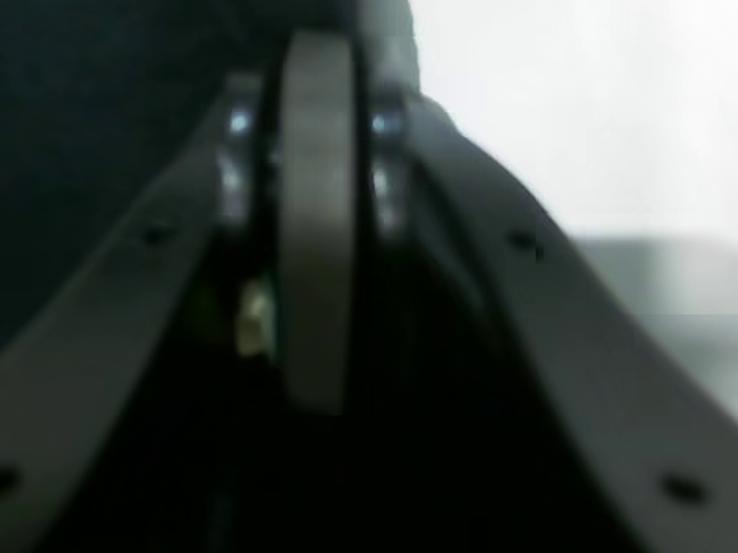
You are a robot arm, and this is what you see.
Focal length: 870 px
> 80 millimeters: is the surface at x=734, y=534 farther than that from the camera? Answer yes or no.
no
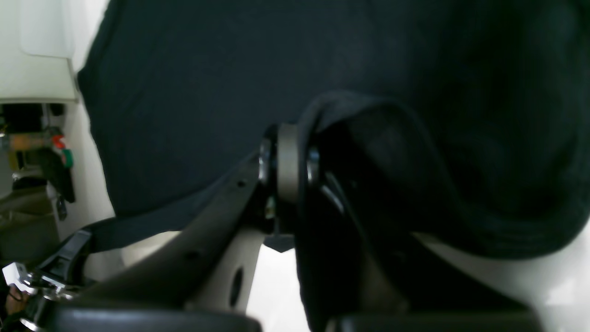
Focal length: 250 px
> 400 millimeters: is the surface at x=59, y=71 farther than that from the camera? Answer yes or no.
yes
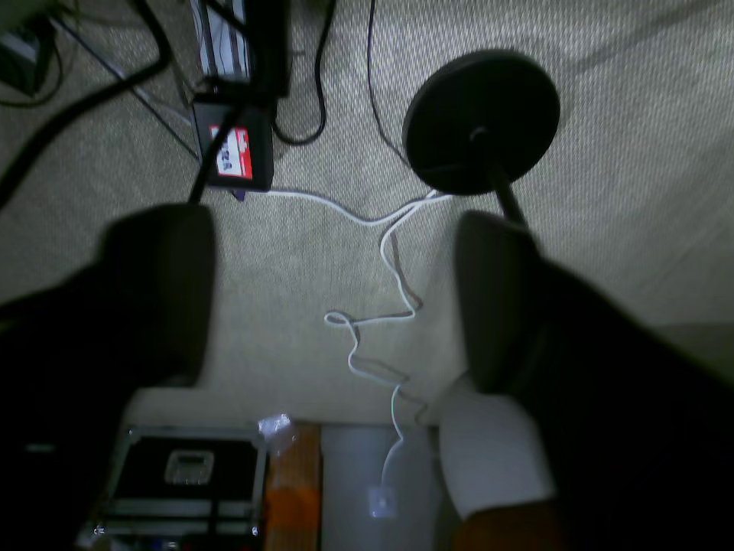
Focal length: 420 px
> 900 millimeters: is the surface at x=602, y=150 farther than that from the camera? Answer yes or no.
no
